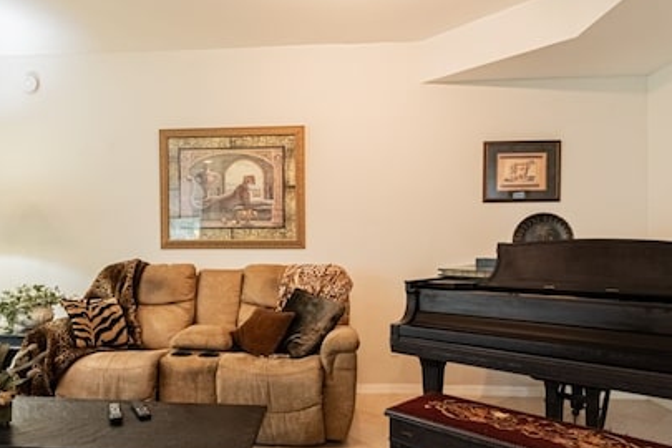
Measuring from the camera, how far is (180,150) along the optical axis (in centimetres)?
379

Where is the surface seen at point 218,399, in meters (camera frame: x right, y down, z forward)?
(-0.68, 1.00, 2.65)

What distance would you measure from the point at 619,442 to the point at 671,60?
9.89 feet

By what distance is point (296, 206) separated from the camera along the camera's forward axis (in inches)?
150

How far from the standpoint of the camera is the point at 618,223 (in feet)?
13.0

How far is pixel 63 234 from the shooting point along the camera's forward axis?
3.72m

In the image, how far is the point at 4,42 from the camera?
3.47 m

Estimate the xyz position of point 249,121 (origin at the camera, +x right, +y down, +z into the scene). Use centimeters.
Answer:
(-70, -80, 384)

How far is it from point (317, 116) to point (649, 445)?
9.55 feet

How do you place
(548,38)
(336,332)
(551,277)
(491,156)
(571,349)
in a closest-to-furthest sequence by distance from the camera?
(571,349) → (551,277) → (336,332) → (548,38) → (491,156)

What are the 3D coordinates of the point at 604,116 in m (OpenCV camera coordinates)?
(1.92, -0.76, 3.98)

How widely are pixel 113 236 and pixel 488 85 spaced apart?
3146 millimetres

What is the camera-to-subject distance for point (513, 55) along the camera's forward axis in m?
3.50

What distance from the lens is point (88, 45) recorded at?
3.64 metres

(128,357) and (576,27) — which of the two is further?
(576,27)

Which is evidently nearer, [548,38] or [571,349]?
[571,349]

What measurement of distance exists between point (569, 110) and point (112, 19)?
336 cm

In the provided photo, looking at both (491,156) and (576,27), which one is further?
(491,156)

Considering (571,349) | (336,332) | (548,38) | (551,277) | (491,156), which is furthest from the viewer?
(491,156)

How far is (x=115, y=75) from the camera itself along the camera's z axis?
12.5 feet

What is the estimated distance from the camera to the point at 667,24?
3183mm

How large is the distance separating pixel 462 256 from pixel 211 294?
193 centimetres

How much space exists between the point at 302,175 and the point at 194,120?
98 centimetres
